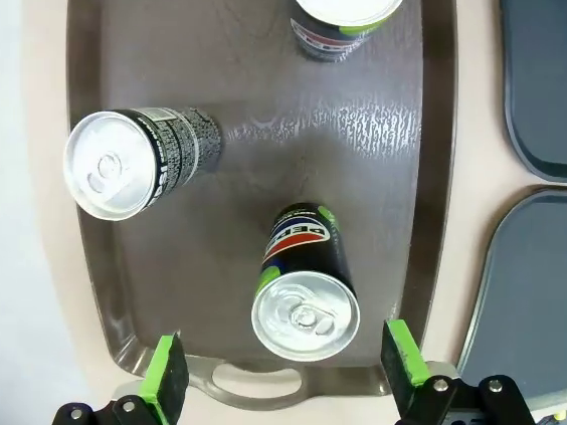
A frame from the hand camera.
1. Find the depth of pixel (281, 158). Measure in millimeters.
266 millimeters, roughly.
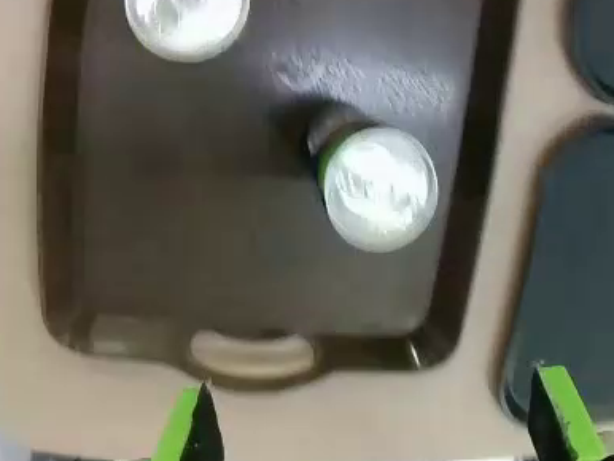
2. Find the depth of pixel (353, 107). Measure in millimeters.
360 millimeters, roughly.
